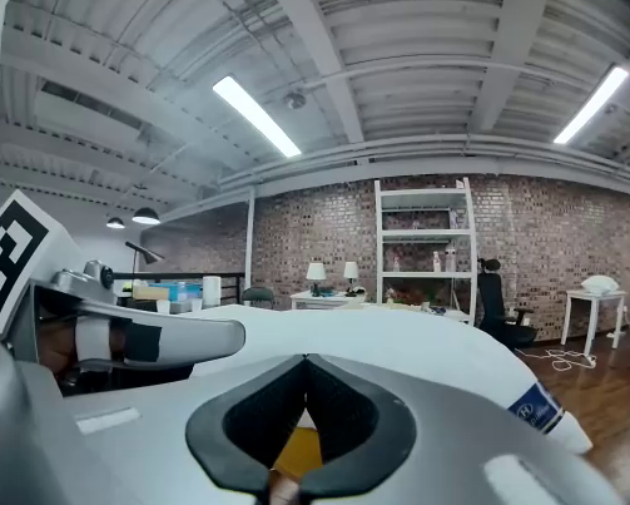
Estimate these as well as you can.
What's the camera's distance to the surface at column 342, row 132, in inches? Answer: It's 97.9 in away.
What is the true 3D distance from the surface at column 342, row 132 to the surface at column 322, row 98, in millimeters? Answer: Approximately 673 mm.
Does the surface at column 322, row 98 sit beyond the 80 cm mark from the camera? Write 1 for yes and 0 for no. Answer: 1
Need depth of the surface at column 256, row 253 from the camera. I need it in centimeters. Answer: 326.9 cm from the camera.
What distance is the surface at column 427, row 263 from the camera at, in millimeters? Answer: Depth: 2247 mm.
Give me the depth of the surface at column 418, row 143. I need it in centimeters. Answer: The camera is 209.5 cm from the surface at column 418, row 143.
